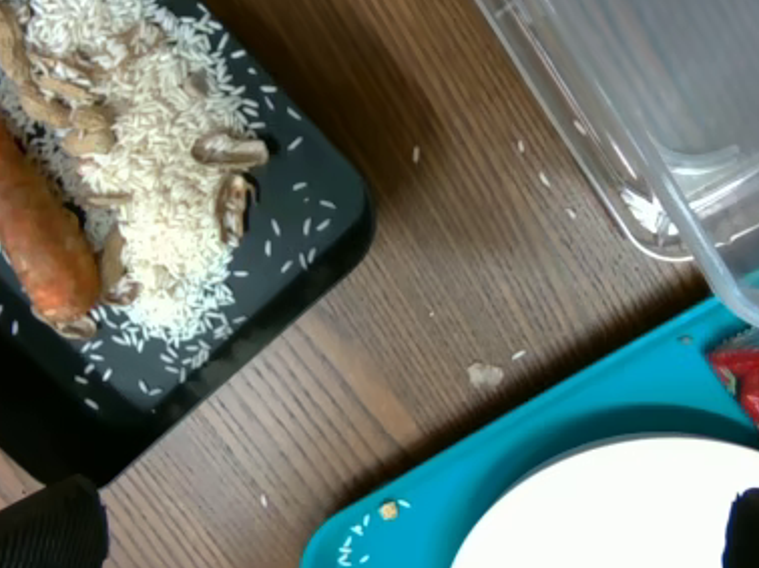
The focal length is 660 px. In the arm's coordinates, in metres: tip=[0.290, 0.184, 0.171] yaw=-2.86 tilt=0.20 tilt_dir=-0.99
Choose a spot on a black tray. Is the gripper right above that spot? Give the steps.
Black tray: at (97, 420)
Spot straight below the gripper: (442, 252)
Error right in the picture ≈ -0.156 m
Error up in the picture ≈ -0.082 m
Picture right, in the arm's axes = (cos(yaw), sin(yaw)) = (cos(-2.86), sin(-2.86)) = (-0.961, -0.278)
Picture up, in the arm's axes = (-sin(yaw), cos(yaw)) = (0.278, -0.961)
Move = error right × picture right + error up × picture up = -0.156 × (-0.961, -0.278) + (-0.082) × (0.278, -0.961) = (0.127, 0.122) m
New position = tip + move = (0.290, 0.184) + (0.127, 0.122) = (0.417, 0.306) m
Length of the move = √(0.127² + 0.122²) = 0.176 m
Lined up (within 0.02 m)? 0.176 ≥ 0.02, so no
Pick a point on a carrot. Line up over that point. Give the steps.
Carrot: at (35, 223)
Spot straight below the gripper: (442, 252)
Error right in the picture ≈ -0.153 m
Error up in the picture ≈ 0.014 m
Picture right, in the arm's axes = (cos(yaw), sin(yaw)) = (cos(-2.86), sin(-2.86)) = (-0.961, -0.278)
Picture up, in the arm's axes = (-sin(yaw), cos(yaw)) = (0.278, -0.961)
Move = error right × picture right + error up × picture up = -0.153 × (-0.961, -0.278) + 0.014 × (0.278, -0.961) = (0.151, 0.029) m
New position = tip + move = (0.290, 0.184) + (0.151, 0.029) = (0.441, 0.213) m
Length of the move = √(0.151² + 0.029²) = 0.154 m
Lined up to begin with (within 0.02 m)? 0.154 ≥ 0.02, so no
